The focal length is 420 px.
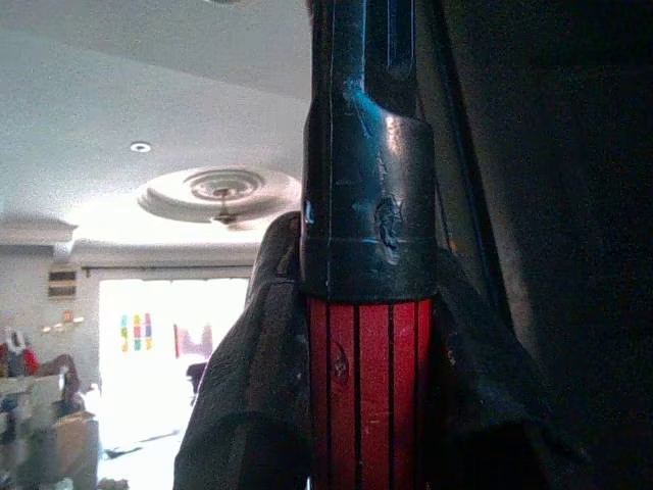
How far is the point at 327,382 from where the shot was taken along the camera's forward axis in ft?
0.213

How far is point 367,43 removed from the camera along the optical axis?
66 mm

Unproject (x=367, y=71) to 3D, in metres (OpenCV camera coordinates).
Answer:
(0.006, -0.026, 0.065)

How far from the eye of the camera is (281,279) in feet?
0.236

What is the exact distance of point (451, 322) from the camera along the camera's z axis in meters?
0.064

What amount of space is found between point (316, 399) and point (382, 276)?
0.022 metres

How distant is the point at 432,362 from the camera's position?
0.066 meters

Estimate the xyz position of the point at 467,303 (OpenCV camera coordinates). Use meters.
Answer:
(0.022, 0.010, 0.068)

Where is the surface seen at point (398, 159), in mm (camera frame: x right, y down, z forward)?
(10, -12, 64)

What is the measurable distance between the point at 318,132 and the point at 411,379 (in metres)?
0.041

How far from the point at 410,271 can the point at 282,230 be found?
0.106 feet

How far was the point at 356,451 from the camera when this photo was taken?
6.5cm

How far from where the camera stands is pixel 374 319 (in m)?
0.063

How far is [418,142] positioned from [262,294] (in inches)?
1.39

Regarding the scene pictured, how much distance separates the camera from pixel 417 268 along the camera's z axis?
0.066m

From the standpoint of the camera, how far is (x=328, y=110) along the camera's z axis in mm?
64
